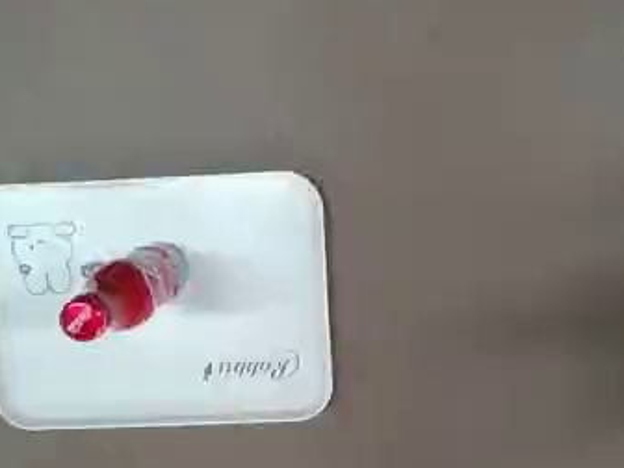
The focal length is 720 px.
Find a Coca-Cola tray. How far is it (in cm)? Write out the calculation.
Location: (233, 381)
Endpoints: (143, 179), (155, 426)
Apparent span = sqrt((155 - 143)^2 + (426 - 179)^2) = 247 px
Actual span: about 22.3 cm
Depth = focal length * actual span / apparent span = 720 * 22.3 / 247 = 65.0 cm
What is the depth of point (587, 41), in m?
0.594
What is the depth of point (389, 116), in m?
0.607
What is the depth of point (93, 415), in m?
0.659
